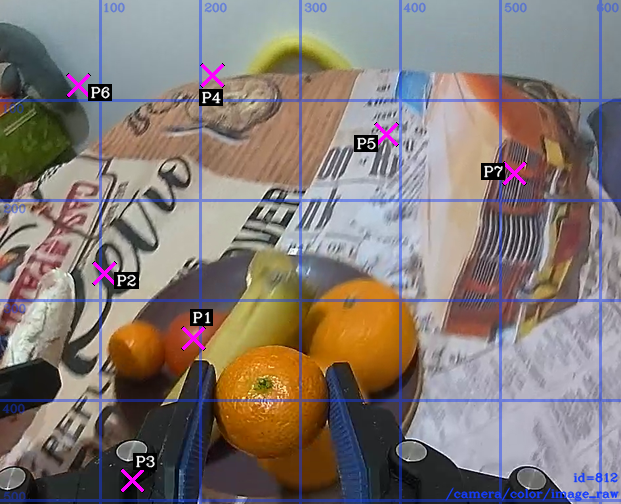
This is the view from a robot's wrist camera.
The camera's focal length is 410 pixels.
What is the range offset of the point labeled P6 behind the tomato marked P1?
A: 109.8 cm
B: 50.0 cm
A
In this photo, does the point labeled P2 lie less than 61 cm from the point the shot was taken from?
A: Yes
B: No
A
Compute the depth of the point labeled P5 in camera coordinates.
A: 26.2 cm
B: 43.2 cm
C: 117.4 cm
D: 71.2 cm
B
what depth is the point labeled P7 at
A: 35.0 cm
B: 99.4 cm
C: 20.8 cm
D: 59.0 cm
A
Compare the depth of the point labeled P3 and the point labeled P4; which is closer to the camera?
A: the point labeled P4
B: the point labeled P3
B
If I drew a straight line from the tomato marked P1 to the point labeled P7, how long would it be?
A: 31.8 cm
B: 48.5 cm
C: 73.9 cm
A
